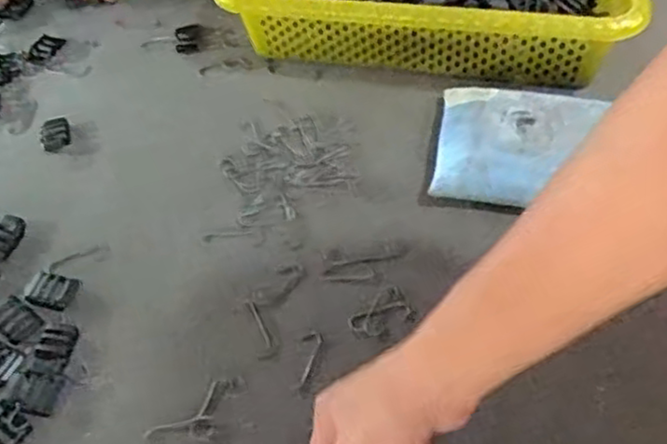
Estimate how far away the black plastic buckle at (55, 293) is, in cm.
54.2
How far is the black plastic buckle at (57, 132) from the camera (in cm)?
64.7
